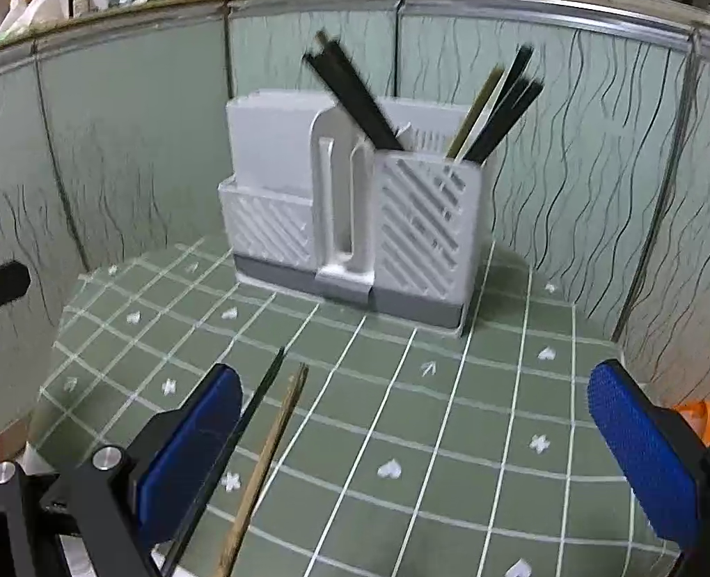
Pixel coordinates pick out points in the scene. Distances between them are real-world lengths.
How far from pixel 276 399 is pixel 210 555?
0.136m

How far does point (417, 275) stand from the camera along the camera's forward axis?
0.350 metres

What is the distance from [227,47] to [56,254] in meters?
0.583

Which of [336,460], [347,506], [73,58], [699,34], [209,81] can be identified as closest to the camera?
[347,506]

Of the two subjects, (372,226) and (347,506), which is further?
(372,226)

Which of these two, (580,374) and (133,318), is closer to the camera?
(580,374)

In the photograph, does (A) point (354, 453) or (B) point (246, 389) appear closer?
(A) point (354, 453)

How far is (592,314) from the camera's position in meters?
0.639

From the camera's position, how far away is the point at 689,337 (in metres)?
0.526

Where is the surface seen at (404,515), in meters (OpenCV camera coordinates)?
(0.027, 0.146, 0.246)

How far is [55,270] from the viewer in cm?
70.7

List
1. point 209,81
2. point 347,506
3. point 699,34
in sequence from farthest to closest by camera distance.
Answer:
point 209,81
point 699,34
point 347,506

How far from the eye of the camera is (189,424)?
8.8 centimetres

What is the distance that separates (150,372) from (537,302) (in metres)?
0.378

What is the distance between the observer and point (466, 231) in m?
0.306

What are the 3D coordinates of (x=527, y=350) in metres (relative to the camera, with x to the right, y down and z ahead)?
(0.152, 0.058, 0.356)

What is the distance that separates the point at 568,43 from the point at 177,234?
0.886 m

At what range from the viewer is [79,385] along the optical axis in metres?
0.330

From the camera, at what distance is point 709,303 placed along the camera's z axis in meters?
0.481

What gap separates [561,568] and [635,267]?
1.658 feet

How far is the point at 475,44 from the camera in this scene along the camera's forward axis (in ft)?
1.754

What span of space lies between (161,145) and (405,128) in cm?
68.0

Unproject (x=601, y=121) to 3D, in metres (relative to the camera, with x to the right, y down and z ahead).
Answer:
(0.333, -0.226, 0.481)
